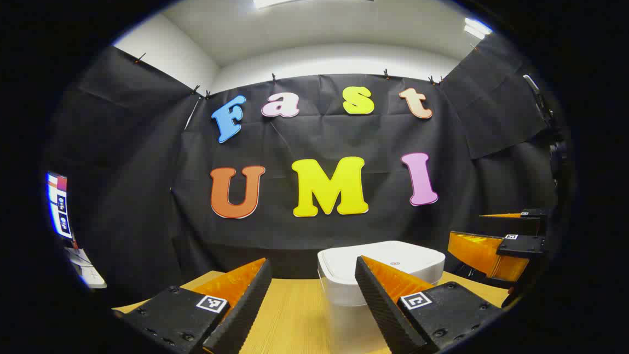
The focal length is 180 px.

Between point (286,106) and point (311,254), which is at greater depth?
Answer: point (286,106)
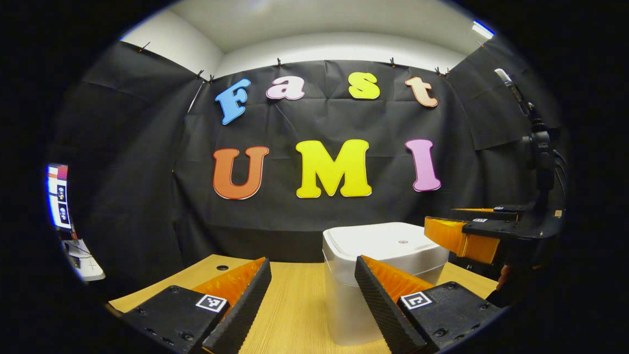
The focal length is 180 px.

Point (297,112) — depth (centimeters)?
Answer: 81.4 cm
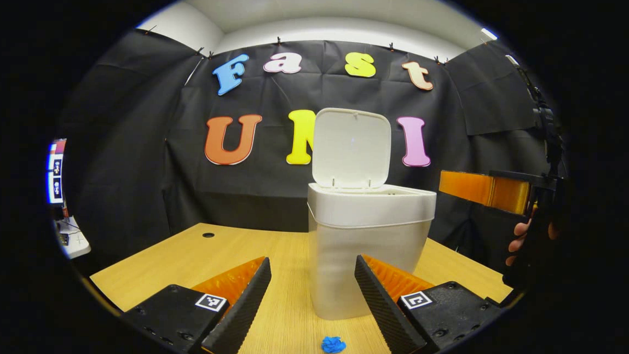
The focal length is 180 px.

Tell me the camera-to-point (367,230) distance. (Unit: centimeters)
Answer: 18.9 cm
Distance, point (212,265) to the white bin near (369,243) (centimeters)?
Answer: 43.0 cm
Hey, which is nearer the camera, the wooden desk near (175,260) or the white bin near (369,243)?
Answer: the white bin
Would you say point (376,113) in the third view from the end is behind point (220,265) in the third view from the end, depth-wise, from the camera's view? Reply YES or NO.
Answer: YES
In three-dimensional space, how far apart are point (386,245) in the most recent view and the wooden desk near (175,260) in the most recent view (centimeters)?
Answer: 54.7 cm
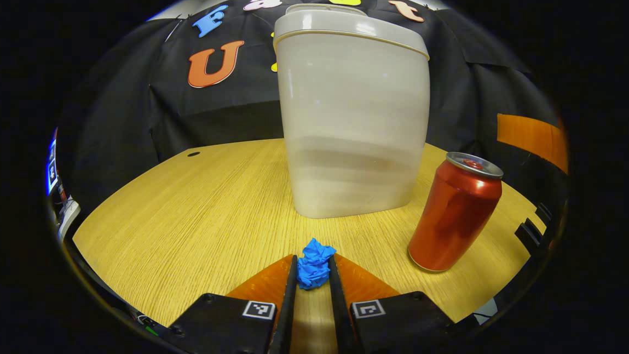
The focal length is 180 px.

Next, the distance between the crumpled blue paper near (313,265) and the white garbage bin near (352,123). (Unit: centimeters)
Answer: 15.3 cm
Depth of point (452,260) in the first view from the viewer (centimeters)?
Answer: 58.6 cm
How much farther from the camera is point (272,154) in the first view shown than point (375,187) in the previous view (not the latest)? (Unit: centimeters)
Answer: 43.9 cm
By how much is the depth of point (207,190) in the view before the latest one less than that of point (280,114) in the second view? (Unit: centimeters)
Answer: 11.9 cm
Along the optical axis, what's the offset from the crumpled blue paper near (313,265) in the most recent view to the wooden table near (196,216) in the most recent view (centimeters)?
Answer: 8.2 cm
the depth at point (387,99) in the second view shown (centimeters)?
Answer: 81.2 cm
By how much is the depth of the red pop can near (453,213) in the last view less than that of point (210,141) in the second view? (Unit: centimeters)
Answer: 69.5 cm
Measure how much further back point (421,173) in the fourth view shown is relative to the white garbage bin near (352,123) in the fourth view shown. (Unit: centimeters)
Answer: 17.9 cm
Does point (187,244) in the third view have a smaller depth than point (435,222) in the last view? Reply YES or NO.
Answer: NO
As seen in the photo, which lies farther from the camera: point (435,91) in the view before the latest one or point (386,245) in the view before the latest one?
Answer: point (435,91) in the view before the latest one
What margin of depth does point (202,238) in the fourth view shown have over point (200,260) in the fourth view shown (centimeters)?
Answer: 3.1 cm
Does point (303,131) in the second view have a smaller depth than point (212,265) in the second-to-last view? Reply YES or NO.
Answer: NO
